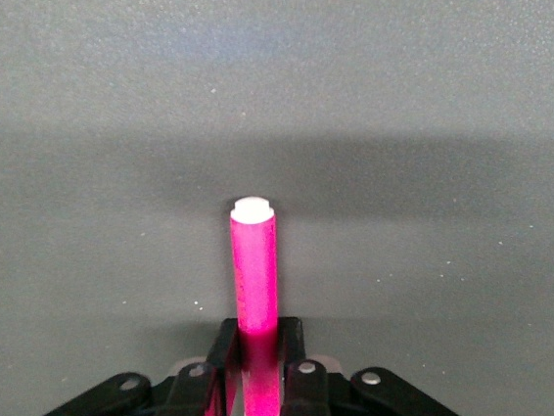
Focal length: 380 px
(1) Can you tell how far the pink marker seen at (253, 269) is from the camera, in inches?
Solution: 5.2
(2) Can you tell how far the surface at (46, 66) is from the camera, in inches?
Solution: 4.9
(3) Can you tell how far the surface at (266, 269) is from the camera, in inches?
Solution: 5.3
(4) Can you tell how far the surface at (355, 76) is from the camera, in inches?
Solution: 4.9
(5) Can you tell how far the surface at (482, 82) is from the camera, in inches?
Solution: 4.9
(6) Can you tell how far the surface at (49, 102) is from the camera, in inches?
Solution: 5.0
